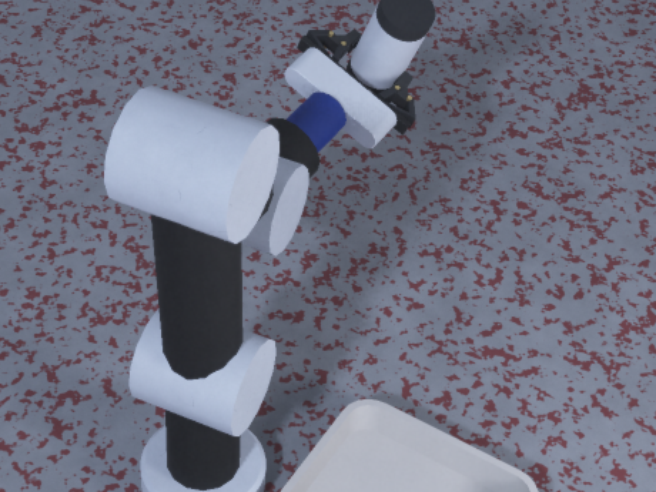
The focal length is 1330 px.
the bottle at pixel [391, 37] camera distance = 1.2 meters
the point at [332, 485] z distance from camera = 1.2 meters
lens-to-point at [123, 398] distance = 1.2 meters
